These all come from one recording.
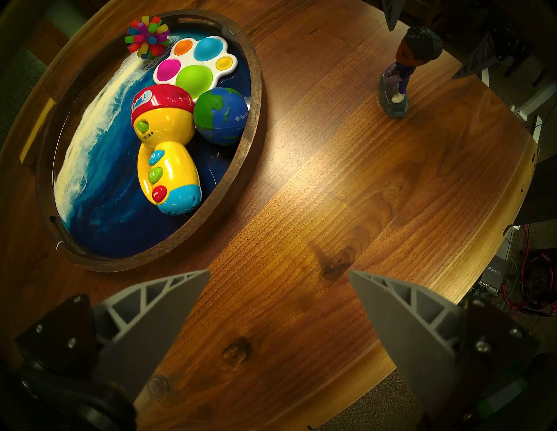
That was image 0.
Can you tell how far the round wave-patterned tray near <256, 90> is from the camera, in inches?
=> 9.3 inches.
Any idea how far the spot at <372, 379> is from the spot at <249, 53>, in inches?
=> 17.0 inches.
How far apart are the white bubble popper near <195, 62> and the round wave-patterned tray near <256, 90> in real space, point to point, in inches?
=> 5.4 inches.
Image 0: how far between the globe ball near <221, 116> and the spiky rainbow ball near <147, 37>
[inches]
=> 9.2 inches.
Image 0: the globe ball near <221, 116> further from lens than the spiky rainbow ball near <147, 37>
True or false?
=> False.
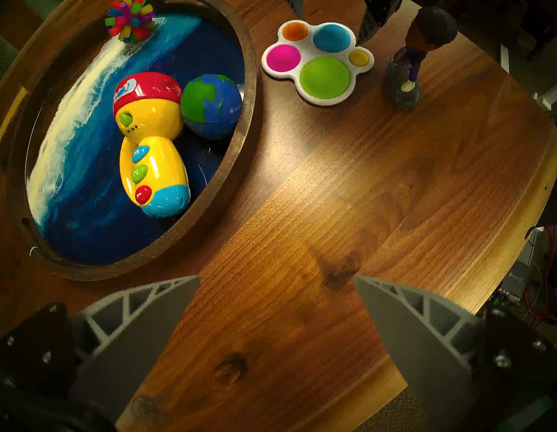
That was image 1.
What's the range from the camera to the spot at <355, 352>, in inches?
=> 9.3 inches.
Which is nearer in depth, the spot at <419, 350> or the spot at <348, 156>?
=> The spot at <419, 350>.
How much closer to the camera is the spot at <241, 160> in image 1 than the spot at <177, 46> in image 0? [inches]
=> 2.0 inches.
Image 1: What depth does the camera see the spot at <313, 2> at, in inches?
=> 11.7 inches.
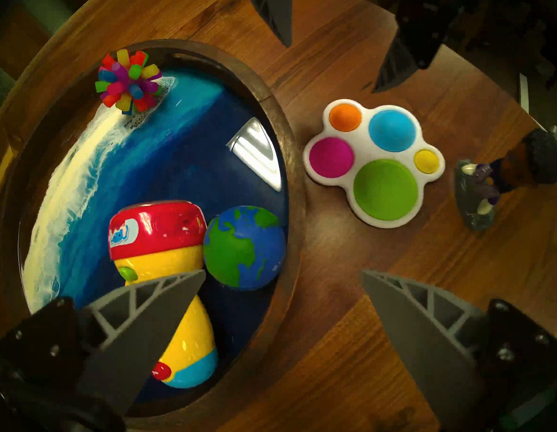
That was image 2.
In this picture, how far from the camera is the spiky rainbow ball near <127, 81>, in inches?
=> 8.5 inches.
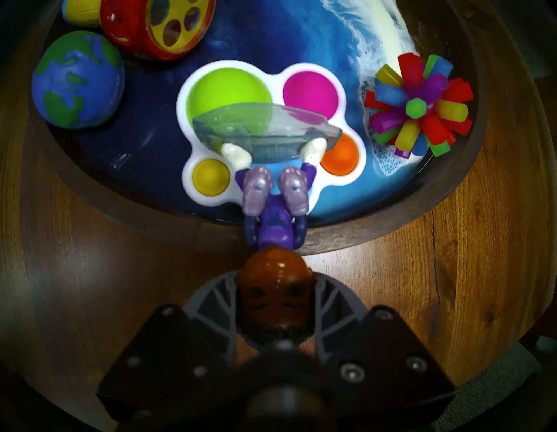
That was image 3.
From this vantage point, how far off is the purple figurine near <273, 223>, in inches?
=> 3.8 inches.
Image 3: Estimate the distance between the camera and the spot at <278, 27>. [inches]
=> 6.1 inches.
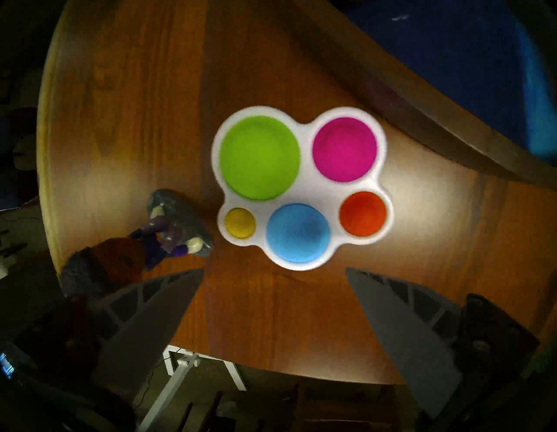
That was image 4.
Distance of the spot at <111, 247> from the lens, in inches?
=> 4.3 inches.
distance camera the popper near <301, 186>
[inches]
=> 6.0 inches.
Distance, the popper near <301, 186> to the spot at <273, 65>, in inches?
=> 3.5 inches.
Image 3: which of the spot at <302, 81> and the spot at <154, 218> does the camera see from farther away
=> The spot at <302, 81>.
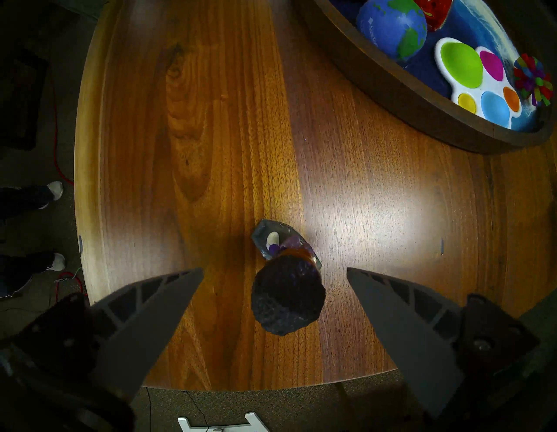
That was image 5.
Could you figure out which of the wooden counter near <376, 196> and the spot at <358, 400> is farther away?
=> The spot at <358, 400>.
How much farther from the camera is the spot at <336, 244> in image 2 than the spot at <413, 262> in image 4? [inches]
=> 2.5 inches.
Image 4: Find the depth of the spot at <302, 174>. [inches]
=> 5.9 inches.
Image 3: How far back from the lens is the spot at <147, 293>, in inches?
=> 6.0 inches.
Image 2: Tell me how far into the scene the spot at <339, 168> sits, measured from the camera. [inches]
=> 8.9 inches.
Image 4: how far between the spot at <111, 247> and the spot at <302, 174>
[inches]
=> 5.0 inches.
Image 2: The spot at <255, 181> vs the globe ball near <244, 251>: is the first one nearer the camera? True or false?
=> False.
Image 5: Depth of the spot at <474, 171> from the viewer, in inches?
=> 7.7 inches.
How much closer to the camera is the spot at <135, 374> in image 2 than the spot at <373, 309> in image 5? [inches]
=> 0.9 inches.
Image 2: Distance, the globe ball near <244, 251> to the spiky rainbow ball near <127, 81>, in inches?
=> 8.8 inches.
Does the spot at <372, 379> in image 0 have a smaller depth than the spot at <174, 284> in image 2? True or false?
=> False.
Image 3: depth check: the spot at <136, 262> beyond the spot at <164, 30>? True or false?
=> True.
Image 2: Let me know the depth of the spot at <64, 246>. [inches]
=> 9.6 inches.
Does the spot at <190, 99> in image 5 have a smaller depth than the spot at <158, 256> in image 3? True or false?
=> False.
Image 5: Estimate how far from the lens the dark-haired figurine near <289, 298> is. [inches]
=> 4.0 inches.
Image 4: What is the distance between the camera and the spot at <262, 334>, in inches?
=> 7.9 inches.
